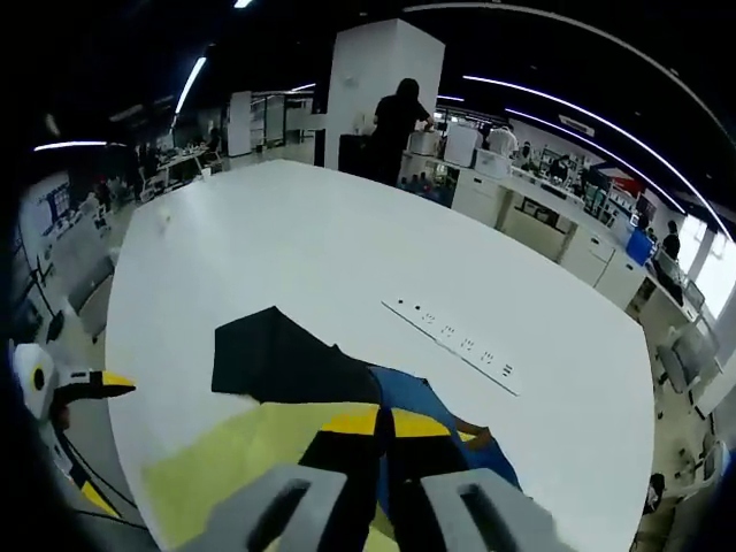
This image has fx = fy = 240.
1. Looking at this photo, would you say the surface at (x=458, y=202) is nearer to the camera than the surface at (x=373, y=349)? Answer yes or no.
no
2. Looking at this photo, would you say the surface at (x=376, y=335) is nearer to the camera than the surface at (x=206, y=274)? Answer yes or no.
yes
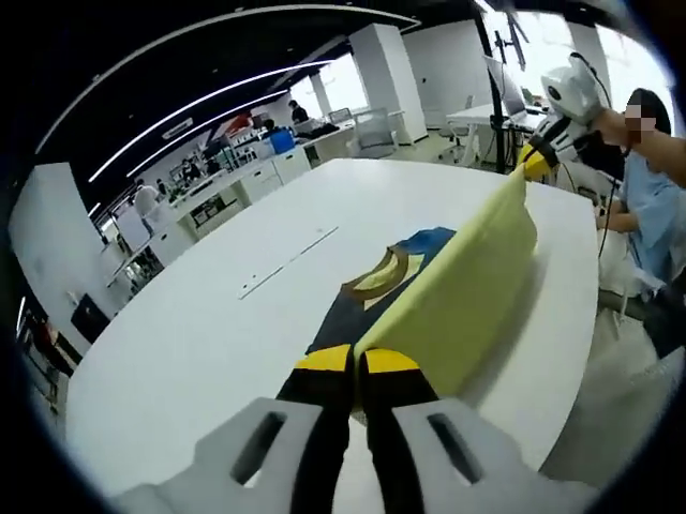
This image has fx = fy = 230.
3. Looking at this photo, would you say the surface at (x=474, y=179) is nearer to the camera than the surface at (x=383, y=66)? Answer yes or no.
yes
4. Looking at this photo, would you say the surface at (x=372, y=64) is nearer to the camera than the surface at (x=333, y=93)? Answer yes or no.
yes
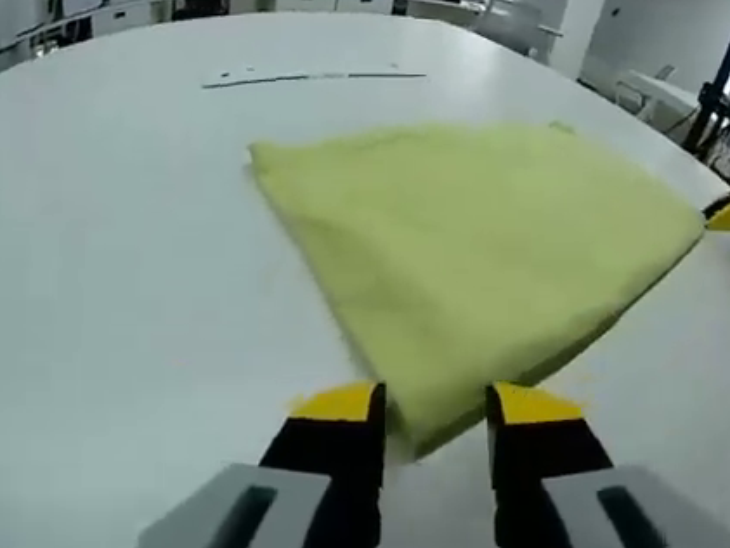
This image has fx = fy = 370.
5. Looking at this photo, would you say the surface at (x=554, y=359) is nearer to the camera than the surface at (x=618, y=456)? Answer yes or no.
no
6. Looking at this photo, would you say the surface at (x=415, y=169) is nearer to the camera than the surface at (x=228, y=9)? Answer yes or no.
yes
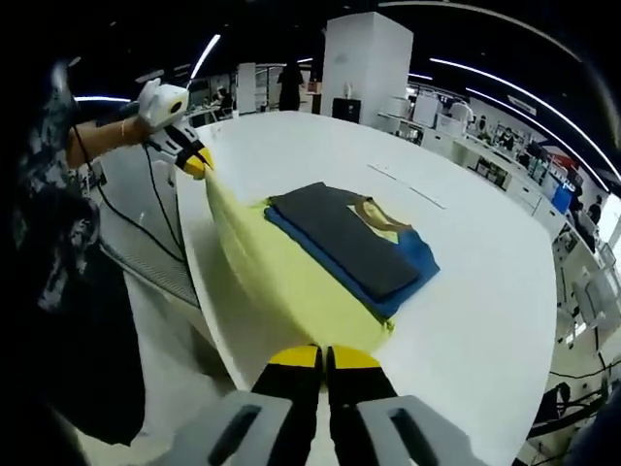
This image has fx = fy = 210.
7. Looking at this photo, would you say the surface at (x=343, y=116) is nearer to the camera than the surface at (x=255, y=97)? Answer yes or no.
yes
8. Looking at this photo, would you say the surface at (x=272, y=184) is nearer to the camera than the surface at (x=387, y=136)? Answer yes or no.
yes
